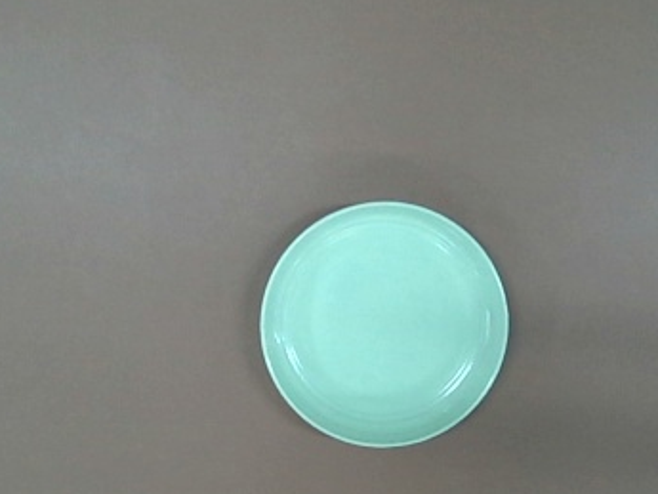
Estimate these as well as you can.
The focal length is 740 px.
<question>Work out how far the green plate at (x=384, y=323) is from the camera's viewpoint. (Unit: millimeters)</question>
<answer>614 mm</answer>
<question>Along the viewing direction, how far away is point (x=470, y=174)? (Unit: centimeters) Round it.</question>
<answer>62 cm</answer>
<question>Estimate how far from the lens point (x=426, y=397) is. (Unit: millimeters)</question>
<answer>613 mm</answer>
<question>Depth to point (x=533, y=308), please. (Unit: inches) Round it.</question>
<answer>24 in</answer>
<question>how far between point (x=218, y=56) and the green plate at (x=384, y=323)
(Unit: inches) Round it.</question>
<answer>10 in</answer>
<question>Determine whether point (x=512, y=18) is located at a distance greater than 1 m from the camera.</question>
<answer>no</answer>
